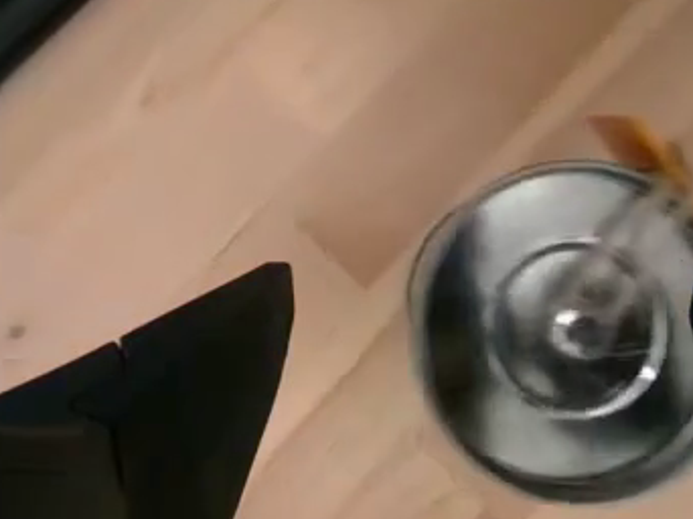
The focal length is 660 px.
**Distance the end effector must still advance to draw level with the small round tin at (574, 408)? Round it. Answer in a sentence.**
Only counting the approach direction, the small round tin is forward of the fingertip plane by 0.10 m.

**Which way, up or down in its own camera frame, should the end effector shift to point directly at the small round tin? Answer in a sentence.**
To point right at the small round tin, the image-frame shift for the gripper is down.

**State whether the small round tin appears left or right of the gripper. Answer in a sentence.**
Horizontally, the small round tin is offset from the gripper to the right.

